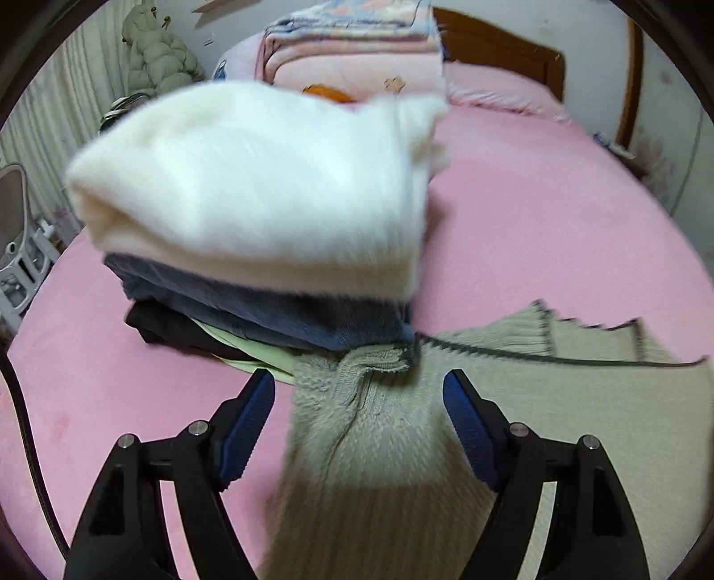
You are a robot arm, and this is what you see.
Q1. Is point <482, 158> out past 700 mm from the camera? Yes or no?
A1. No

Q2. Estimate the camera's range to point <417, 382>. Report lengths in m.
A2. ~0.167 m

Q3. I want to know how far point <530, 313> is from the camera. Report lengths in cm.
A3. ~19.7 cm

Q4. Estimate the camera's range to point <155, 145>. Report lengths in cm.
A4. ~12.3 cm

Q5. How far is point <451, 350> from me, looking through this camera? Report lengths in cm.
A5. ~17.7 cm

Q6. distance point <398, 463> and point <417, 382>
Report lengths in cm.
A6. ~5.3 cm

